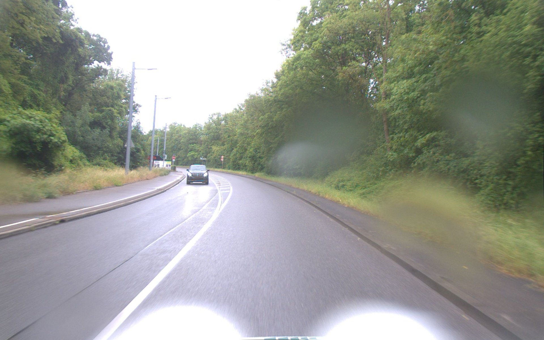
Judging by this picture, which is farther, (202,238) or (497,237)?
(202,238)

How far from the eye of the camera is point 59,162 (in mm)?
21541

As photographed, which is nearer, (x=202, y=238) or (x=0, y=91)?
(x=202, y=238)

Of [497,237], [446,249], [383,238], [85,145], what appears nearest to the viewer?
[497,237]

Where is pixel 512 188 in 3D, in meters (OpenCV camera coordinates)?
(6.77, 0.58, 13.11)

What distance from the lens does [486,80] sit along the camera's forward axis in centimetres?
1252

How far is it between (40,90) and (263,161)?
105ft

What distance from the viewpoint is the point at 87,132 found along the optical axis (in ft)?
145

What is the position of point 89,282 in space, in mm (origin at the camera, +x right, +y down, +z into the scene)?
(-2500, 1466, 6132)

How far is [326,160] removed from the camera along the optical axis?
42.0 metres

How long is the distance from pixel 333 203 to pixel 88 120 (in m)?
32.4

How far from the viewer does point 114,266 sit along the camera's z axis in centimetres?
710

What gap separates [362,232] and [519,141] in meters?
5.19

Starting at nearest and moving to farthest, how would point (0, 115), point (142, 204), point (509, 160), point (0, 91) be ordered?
1. point (509, 160)
2. point (142, 204)
3. point (0, 115)
4. point (0, 91)

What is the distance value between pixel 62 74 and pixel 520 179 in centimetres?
3501

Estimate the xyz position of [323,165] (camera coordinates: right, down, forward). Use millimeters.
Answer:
(4357, -185, 42401)

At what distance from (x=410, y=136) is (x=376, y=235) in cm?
1394

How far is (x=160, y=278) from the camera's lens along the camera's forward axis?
642 centimetres

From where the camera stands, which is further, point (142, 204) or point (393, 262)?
point (142, 204)

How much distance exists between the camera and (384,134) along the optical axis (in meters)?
29.7

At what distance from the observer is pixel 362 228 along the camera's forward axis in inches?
440

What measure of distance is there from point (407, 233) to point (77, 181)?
1613 centimetres

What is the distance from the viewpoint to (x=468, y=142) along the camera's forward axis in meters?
18.5
